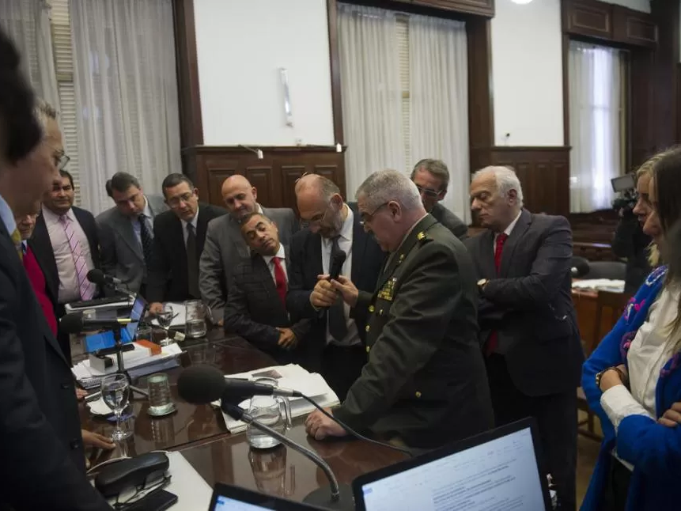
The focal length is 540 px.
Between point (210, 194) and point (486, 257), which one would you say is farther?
point (210, 194)

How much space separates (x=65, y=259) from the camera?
340cm

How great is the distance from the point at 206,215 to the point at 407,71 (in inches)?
142

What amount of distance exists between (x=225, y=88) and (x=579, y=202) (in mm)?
5509

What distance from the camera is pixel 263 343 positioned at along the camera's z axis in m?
2.58

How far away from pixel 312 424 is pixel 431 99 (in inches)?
221

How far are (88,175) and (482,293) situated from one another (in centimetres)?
377

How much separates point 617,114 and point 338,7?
5.05m

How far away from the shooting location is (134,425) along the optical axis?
1.63m

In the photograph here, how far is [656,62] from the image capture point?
8.17 meters

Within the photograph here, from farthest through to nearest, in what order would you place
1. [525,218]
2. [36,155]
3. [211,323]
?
[211,323], [525,218], [36,155]

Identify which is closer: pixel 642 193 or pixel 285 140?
pixel 642 193

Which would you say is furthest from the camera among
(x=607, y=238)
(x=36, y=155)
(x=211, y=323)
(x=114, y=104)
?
(x=607, y=238)

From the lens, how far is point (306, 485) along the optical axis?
1218 mm

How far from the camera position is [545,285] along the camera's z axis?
2207 mm

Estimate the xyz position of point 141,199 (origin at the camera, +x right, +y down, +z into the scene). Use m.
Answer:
(-1.42, -0.40, 3.88)

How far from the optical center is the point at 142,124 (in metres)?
4.89

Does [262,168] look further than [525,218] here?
Yes

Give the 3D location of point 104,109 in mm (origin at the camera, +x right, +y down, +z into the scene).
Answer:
(-2053, -1272, 4727)

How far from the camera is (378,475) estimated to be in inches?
34.9

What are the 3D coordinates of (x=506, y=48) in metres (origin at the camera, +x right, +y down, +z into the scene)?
(2.04, -2.54, 6.58)

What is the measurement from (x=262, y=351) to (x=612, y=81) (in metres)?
7.80

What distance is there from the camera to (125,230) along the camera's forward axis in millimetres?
3818
